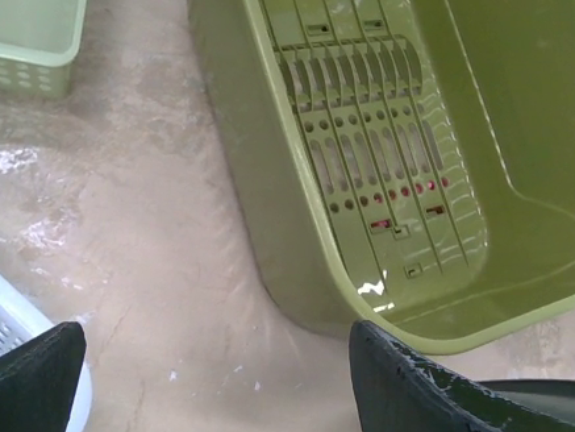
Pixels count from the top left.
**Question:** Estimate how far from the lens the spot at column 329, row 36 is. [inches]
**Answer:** The depth is 19.7 in.

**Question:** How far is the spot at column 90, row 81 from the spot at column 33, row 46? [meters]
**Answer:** Close to 0.051 m.

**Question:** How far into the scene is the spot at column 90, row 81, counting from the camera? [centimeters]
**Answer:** Its depth is about 42.0 cm.

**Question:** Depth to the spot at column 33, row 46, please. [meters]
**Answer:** Roughly 0.407 m from the viewpoint.

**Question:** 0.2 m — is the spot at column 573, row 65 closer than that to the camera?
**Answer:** no

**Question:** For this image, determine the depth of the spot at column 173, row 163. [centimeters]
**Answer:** It's 43.1 cm away.

